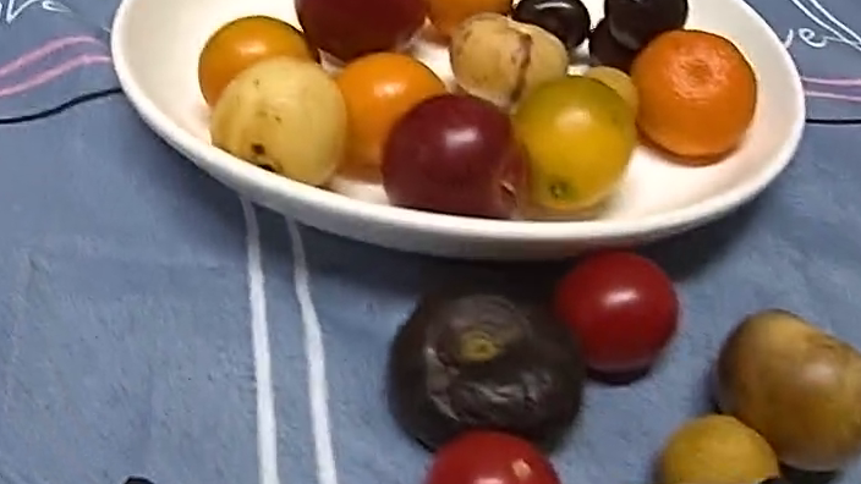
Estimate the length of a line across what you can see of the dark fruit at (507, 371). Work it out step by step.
Real size ≈ 4.4 cm
Edge pixels: (389, 370), (583, 372)
Apparent size = √((583 − 389)² + (372 − 370)²) = 194 px
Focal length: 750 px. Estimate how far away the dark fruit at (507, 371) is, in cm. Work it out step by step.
Depth = focal length × real size / apparent size = 750 × 4.4 / 194 = 17.0 cm
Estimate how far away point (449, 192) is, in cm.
18.6
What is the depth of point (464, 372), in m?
0.164
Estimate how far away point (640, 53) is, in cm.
26.2
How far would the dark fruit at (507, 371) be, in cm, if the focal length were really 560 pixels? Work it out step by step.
Depth = focal length × real size / apparent size = 560 × 4.4 / 194 = 12.7 cm
